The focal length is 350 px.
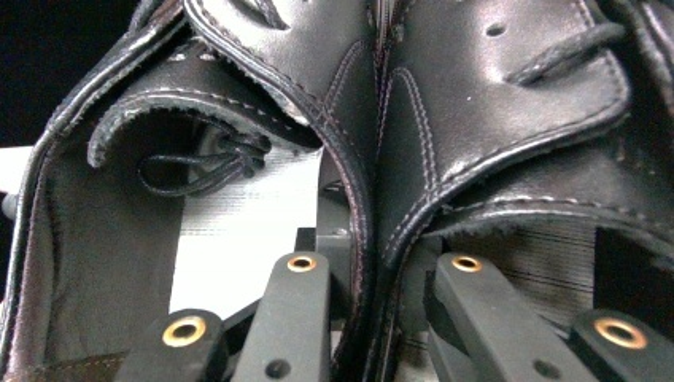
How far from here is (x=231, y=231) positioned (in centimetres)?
19.1

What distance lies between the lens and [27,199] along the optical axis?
0.335ft

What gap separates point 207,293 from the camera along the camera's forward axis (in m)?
0.184

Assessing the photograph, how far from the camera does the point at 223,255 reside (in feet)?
0.618
